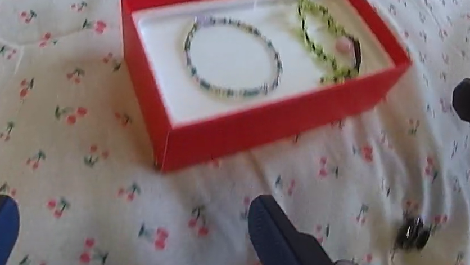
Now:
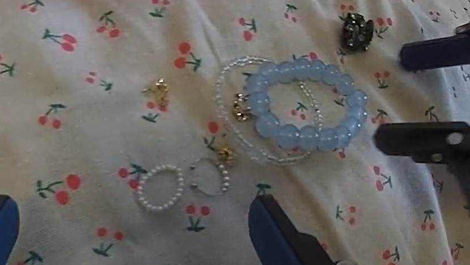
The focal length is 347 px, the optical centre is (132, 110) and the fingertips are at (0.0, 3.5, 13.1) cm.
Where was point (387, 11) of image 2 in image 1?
[446, 207]
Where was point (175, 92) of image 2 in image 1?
out of view
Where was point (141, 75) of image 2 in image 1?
out of view
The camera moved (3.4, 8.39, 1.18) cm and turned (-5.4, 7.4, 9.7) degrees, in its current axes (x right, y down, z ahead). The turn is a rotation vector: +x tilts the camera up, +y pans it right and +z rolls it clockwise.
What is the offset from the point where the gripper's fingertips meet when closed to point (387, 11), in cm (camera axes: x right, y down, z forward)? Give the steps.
Same point in image 1: (446, 207)
Lens distortion: too large to triangulate
Depth ~ 18.7 cm
Right of the camera ~ 17.9 cm
Down from the camera ~ -6.9 cm
Offset = (right, down, depth) - fingertips = (17.9, -6.9, 18.7) - (0.0, 3.5, 13.1) = (17.9, -10.4, 5.6) cm
Would the fingertips close on that exact spot? no
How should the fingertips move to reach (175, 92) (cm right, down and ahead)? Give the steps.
Same point in image 1: out of view, so can't triangulate
Depth ~ 16.4 cm
Right of the camera = (x - centre x) * depth / focal length = (175 - 132) * 16.4 / 347 = 2.0 cm
Down from the camera = (y - centre y) * depth / focal length = (92 - 110) * 16.4 / 347 = -0.9 cm
Offset = (right, down, depth) - fingertips = (2.0, -0.9, 16.4) - (0.0, 3.5, 13.1) = (2.0, -4.4, 3.3) cm
Would the fingertips close on that exact spot? no
